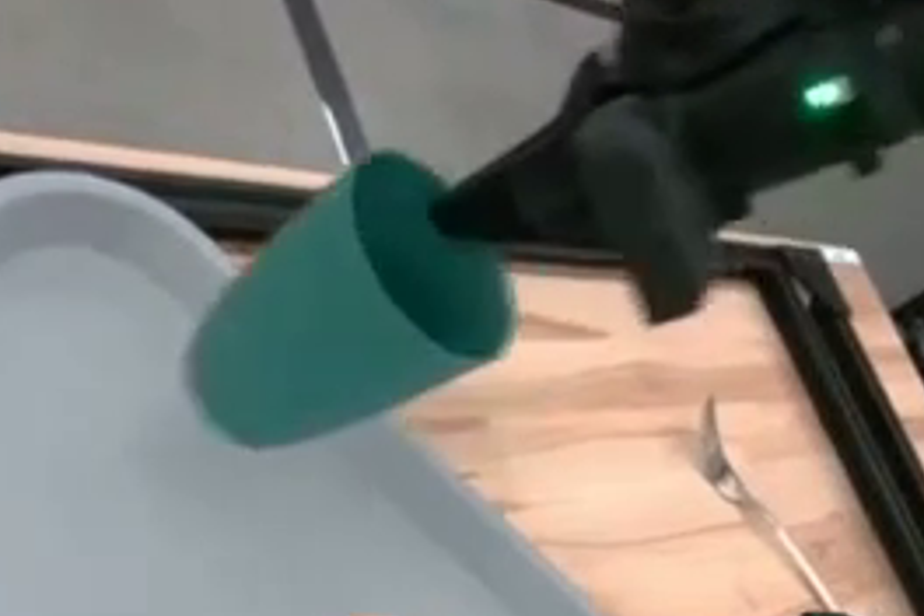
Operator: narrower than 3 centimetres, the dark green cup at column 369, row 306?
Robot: no
